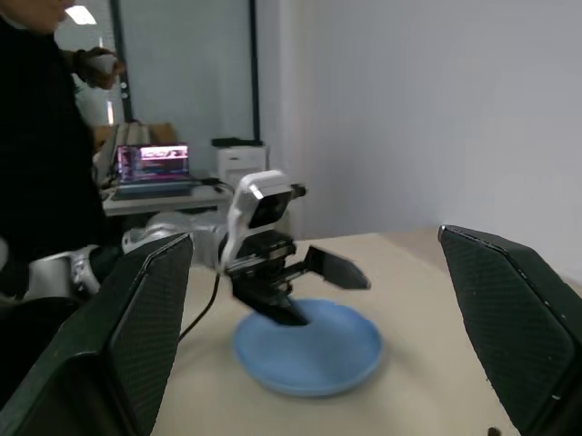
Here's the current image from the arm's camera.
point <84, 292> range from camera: 16.1 inches
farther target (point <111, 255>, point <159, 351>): point <111, 255>
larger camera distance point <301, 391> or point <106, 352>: point <301, 391>
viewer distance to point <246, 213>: 13.4 inches
